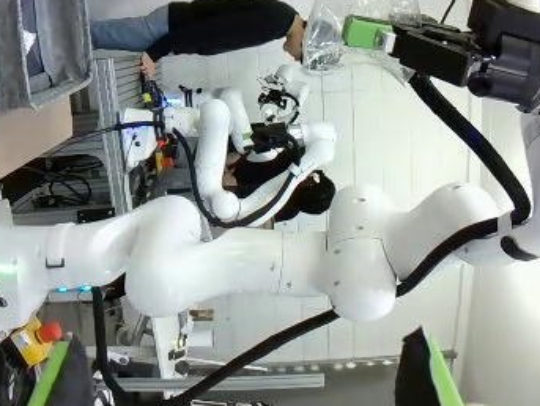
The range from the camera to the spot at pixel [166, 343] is 90.8 inches.
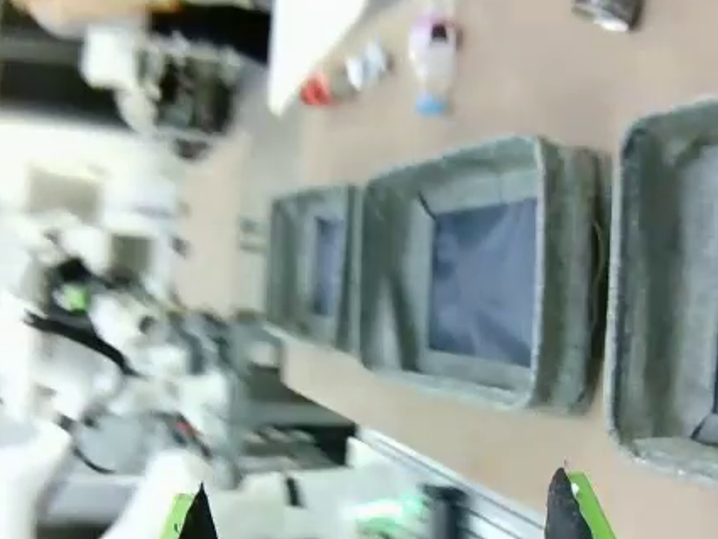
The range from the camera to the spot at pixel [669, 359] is 15.5 inches.
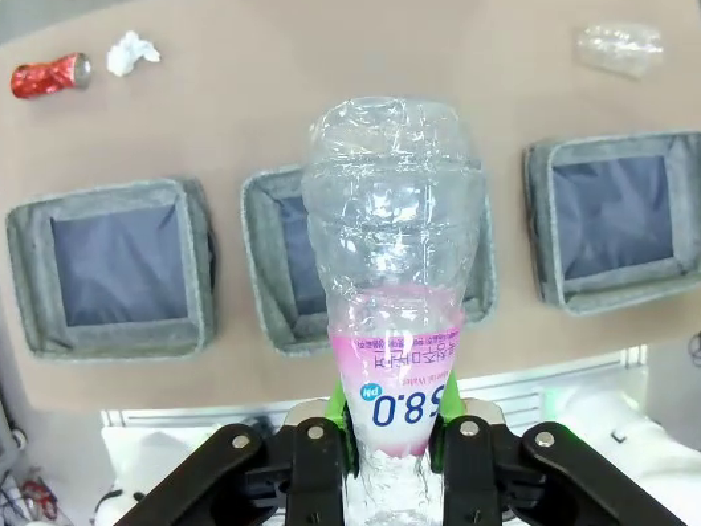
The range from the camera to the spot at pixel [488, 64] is 23.5 inches.
